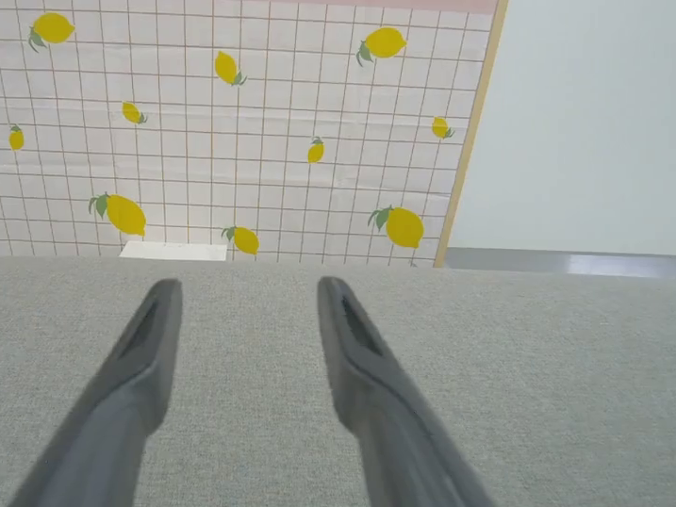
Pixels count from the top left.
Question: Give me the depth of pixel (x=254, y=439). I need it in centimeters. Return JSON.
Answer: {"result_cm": 26.4}

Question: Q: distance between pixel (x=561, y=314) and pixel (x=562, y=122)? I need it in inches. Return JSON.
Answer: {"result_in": 34.8}

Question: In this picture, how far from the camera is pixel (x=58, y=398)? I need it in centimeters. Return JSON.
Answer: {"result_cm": 26.2}

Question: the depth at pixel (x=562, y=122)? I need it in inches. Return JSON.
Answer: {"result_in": 47.0}

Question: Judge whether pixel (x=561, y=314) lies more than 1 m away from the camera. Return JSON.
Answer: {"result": false}

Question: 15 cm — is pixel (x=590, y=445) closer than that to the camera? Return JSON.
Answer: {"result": false}

